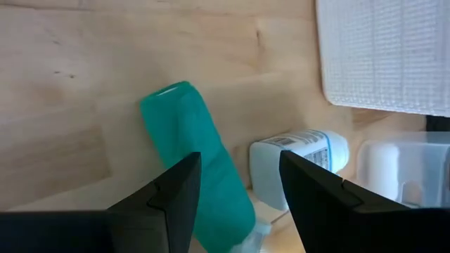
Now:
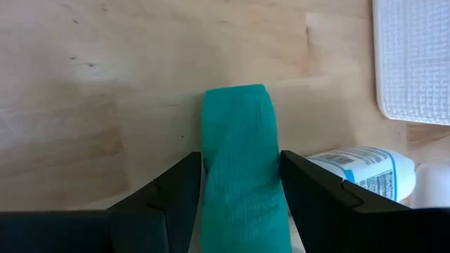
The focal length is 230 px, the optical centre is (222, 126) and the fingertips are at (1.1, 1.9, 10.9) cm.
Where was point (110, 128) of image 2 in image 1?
[91, 127]
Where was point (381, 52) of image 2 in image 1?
[323, 49]
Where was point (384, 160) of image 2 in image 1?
[320, 140]
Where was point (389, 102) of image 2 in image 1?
[331, 91]
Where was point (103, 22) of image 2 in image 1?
[80, 41]
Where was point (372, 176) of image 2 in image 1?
[309, 153]
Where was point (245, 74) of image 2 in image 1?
[205, 75]
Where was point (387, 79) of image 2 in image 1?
[329, 72]
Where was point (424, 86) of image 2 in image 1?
[355, 78]
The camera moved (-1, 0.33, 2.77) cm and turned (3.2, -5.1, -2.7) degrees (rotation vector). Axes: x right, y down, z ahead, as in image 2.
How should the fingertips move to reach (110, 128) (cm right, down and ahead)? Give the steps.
In image 1: (91, 127)
Lens distortion: small
With the camera's turn undone = (91, 127) rotated by (-3.2, 5.1, 2.7) degrees = (117, 134)
Disparity in x = 117 - 110 = 7 px, too small to triangulate
Depth: about 9.6 cm
Right of the camera = (x - centre x) * depth / focal length = (110 - 222) * 9.6 / 230 = -4.7 cm
Down from the camera = (y - centre y) * depth / focal length = (128 - 126) * 9.6 / 230 = 0.1 cm
Offset = (right, down, depth) - fingertips = (-4.7, 0.1, 9.6) - (1.1, 1.9, 10.9) = (-5.8, -1.8, -1.3) cm
Between the fingers? no
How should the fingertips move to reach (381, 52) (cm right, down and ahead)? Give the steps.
In image 1: (323, 49)
Lens distortion: small
With the camera's turn undone = (323, 49) rotated by (-3.2, 5.1, 2.7) degrees = (350, 65)
Disparity in x = 350 - 381 = -31 px
Pixels from centre = 350 - 222 = 128 px
Depth = (focal length * move right - pixels from centre * move ahead) / disparity = (230 * (-1) - 128 * 2.77) / (-31) = (-230 - 354.56) / (-31) = -584.56 / (-31) = 18.9 cm
Right of the camera: about 13.2 cm
Down from the camera: about -6.2 cm
Offset = (right, down, depth) - fingertips = (13.2, -6.2, 18.9) - (1.1, 1.9, 10.9) = (12.1, -8.1, 8.0) cm
Between the fingers? no
